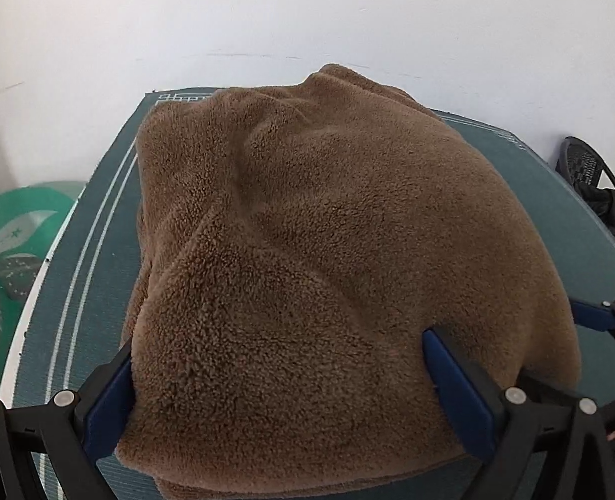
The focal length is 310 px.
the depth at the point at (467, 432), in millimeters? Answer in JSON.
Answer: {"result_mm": 67}
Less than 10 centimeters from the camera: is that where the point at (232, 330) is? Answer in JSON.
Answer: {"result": true}
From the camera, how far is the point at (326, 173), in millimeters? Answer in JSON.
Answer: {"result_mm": 120}
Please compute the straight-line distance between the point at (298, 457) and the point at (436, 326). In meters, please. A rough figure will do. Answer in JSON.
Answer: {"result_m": 0.06}
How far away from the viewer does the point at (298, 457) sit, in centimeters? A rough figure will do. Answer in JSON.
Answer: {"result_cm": 8}
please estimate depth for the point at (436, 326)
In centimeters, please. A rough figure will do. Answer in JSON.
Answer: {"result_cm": 10}
